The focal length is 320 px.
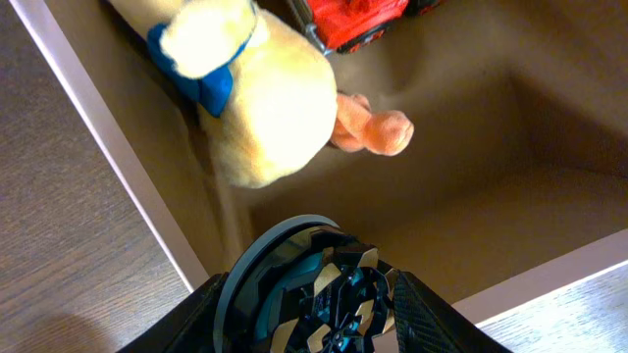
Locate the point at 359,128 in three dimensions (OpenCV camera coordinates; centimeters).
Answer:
(2.2, -2.4, 15.8)

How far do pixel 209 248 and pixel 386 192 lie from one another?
0.121 metres

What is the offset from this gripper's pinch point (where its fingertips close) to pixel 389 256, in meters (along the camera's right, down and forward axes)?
(0.043, 0.011, 0.086)

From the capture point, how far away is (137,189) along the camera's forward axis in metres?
0.100

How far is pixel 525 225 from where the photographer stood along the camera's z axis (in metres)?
0.148

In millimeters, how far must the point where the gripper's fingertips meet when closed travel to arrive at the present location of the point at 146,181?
62

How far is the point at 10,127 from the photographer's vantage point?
7.51 inches

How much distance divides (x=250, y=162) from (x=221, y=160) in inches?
0.62

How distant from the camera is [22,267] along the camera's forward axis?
0.208 meters

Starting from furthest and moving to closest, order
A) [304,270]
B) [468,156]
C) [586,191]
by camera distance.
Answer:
[468,156] → [586,191] → [304,270]

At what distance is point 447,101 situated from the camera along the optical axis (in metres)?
0.196

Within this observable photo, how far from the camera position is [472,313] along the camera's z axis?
0.380 ft

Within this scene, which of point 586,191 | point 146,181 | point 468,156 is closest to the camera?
point 146,181

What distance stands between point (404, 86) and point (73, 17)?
6.35 inches

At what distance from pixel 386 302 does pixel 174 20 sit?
0.341 feet

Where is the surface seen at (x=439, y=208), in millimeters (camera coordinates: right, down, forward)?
(80, 20, 207)

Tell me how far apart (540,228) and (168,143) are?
0.541 ft

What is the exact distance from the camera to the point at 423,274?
0.150 m

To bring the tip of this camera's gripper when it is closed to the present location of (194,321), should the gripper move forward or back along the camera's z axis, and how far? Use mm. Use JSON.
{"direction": "back", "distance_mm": 28}

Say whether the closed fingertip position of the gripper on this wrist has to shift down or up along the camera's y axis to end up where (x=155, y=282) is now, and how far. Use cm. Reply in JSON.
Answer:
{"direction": "down", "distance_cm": 3.8}

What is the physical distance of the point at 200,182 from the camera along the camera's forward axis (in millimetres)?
147

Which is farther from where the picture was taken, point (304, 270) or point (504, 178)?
point (504, 178)

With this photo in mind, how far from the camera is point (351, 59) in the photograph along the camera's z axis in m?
0.189

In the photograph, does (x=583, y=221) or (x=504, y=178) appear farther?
(x=504, y=178)

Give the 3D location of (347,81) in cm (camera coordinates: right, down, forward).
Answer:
(1.9, -5.7, 19.1)

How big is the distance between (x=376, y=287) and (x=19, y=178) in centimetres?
23.1

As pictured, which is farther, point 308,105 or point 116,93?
point 308,105
